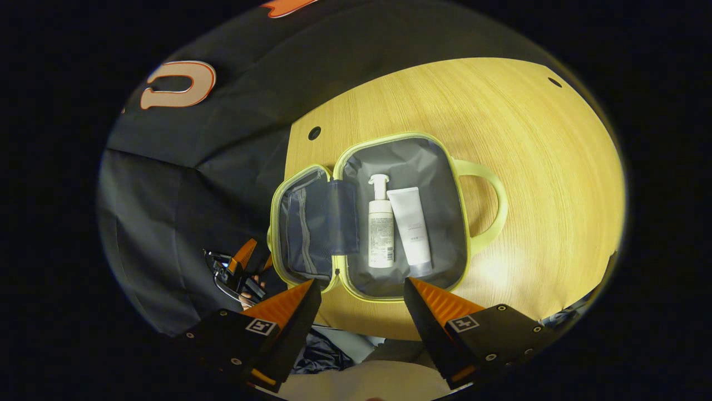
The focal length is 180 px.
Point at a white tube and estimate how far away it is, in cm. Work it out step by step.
Location: (414, 225)
Edge pixels: (399, 234), (426, 229)
Size in pixels = sqrt((426 - 399)**2 + (234 - 229)**2) = 27 px
True size ~ 4.6 cm
Depth = focal length * true size / size in pixels = 180 * 4.6 / 27 = 30.7 cm
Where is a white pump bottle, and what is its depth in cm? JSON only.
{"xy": [381, 234], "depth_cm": 29.9}
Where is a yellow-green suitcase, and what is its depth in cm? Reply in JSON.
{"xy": [391, 141], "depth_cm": 30.0}
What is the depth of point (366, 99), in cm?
42.6
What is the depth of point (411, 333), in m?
0.262
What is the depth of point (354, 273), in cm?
30.5
